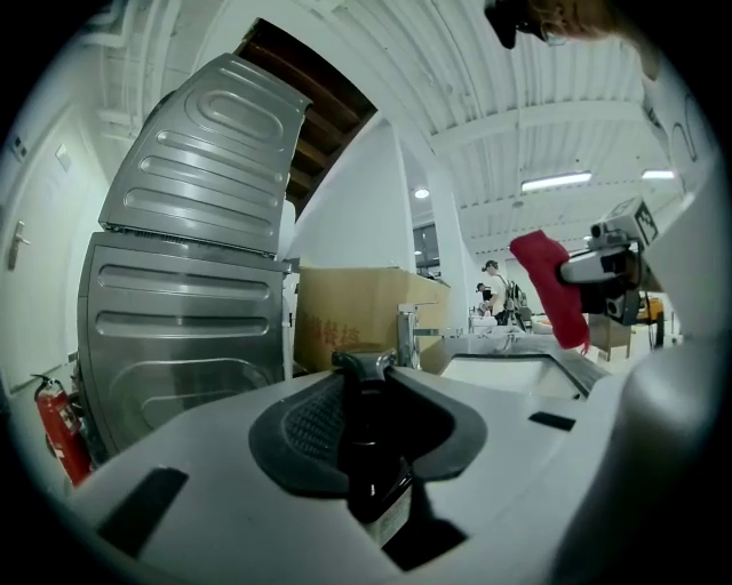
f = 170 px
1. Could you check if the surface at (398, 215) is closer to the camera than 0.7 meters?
no
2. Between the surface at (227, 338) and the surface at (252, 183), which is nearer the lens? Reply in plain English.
The nearer to the camera, of the surface at (252, 183) and the surface at (227, 338), is the surface at (227, 338).
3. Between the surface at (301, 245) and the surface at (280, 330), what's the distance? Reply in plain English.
The distance separating the surface at (301, 245) and the surface at (280, 330) is roughly 1.673 meters.
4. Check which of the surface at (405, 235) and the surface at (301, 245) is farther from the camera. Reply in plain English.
Between the surface at (405, 235) and the surface at (301, 245), the object deeper in the scene is the surface at (301, 245).
